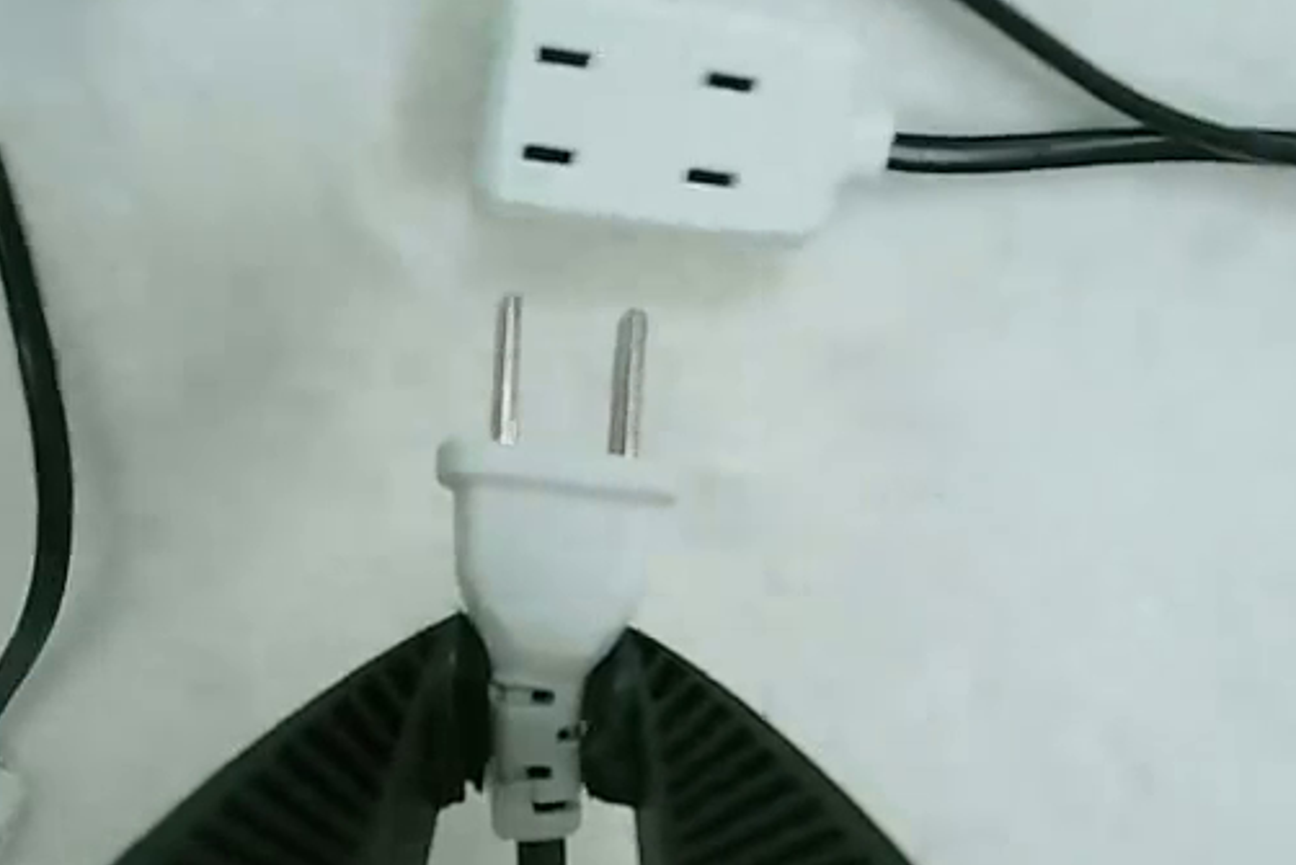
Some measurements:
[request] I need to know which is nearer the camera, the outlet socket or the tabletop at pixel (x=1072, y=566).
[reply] the outlet socket
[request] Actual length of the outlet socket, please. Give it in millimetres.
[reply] 55 mm
